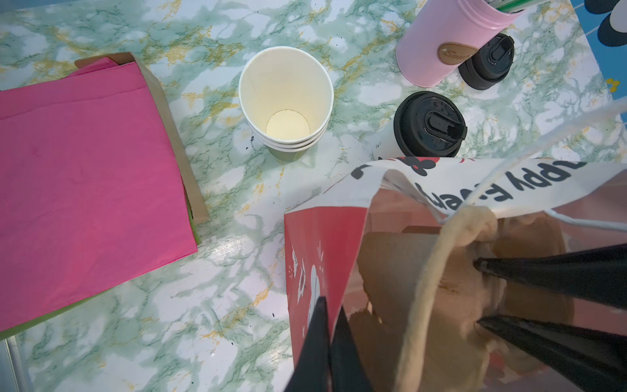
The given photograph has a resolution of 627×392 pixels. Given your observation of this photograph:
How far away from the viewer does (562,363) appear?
0.10 meters

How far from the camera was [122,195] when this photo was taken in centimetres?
24.8

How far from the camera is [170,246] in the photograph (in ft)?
0.79

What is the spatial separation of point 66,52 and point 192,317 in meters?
0.38

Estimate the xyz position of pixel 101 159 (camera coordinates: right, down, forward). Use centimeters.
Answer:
(-25.3, -2.6, 24.9)

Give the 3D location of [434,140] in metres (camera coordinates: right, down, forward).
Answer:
(0.128, -0.047, 0.253)

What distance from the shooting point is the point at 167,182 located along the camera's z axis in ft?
0.85

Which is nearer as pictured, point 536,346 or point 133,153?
point 536,346

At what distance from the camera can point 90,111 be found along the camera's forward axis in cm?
25.4

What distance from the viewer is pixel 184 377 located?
0.929ft

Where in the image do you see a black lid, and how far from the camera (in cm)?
(487, 62), 39.1 cm

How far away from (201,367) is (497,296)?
348 mm

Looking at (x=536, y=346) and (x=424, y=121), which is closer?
(x=536, y=346)

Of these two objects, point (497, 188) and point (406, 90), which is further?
point (406, 90)

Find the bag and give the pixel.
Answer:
(322, 243)

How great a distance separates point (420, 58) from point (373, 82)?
0.08 meters

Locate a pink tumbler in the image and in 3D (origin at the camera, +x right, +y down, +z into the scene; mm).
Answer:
(443, 37), at (169, -193, 307)

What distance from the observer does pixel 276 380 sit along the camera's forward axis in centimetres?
30.3

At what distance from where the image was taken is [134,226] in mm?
243

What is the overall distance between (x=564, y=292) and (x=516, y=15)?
316mm
